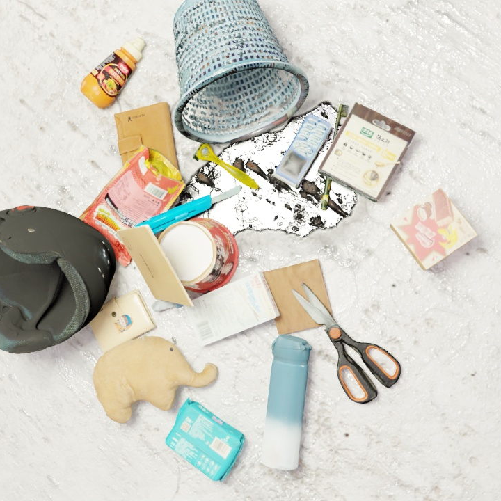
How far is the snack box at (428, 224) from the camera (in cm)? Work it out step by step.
Opposite edges: (407, 250), (459, 210)
Real span ≈ 10.4 cm
Span in the image = √((459 − 407)² + (250 − 210)²) = 66 px
Focal length ≈ 640 px
Distance from the camera = focal length × real span / span in the image = 640 × 10.4 / 66 = 100.8 cm
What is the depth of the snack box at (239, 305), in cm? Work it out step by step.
Opposite edges: (192, 325), (271, 292)
Real span ≈ 14.9 cm
Span in the image = √((271 − 192)² + (325 − 292)²) = 86 px
Distance from the camera = focal length × real span / span in the image = 640 × 14.9 / 86 = 110.9 cm
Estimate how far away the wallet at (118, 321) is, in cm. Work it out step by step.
Opposite edges: (93, 334), (148, 309)
Real span ≈ 11.3 cm
Span in the image = √((148 − 93)² + (334 − 309)²) = 60 px
Distance from the camera = focal length × real span / span in the image = 640 × 11.3 / 60 = 120.5 cm
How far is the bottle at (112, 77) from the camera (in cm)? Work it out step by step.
Opposite edges: (145, 43), (88, 99)
Real span ≈ 14.9 cm
Span in the image = √((145 − 88)² + (99 − 43)²) = 80 px
Distance from the camera = focal length × real span / span in the image = 640 × 14.9 / 80 = 119.2 cm
